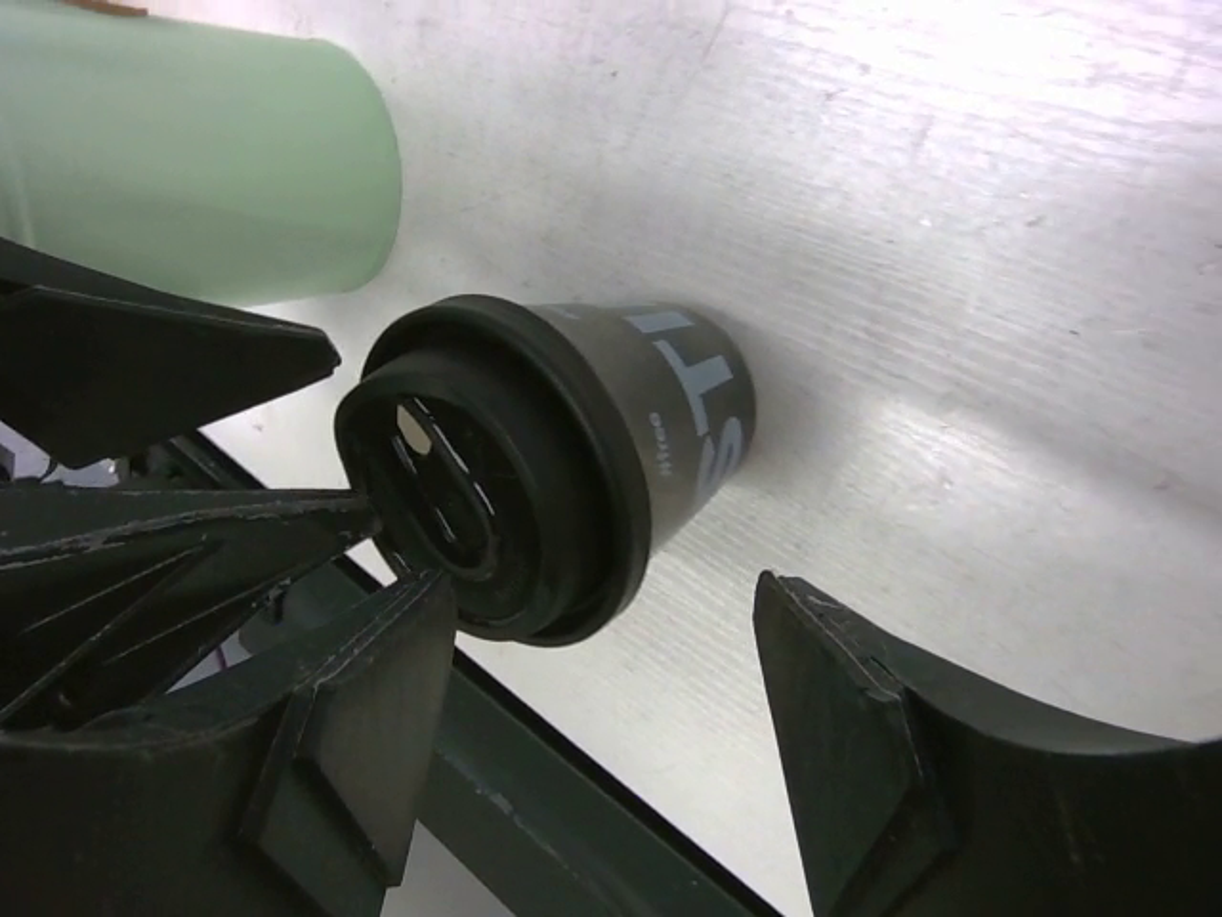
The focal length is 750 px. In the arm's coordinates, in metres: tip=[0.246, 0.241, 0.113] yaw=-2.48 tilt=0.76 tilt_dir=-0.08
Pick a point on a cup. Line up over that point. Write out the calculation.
Cup: at (531, 447)
Spot straight below the gripper: (634, 521)
Offset right in the image ≈ -0.016 m
Offset up in the image ≈ 0.016 m
Image right, in the arm's axes = (cos(yaw), sin(yaw)) = (cos(-2.48), sin(-2.48)) = (-0.789, -0.614)
Image up, in the arm's axes = (-sin(yaw), cos(yaw)) = (0.614, -0.789)
Move = offset right × image right + offset up × image up = -0.016 × (-0.789, -0.614) + 0.016 × (0.614, -0.789) = (0.022, -0.003) m
Goal = tip + move = (0.246, 0.241) + (0.022, -0.003) = (0.268, 0.238) m
Distance to move = √(0.022² + (-0.003)²) = 0.022 m
Lined up before moving (within 0.02 m)? 0.022 ≥ 0.02, so no
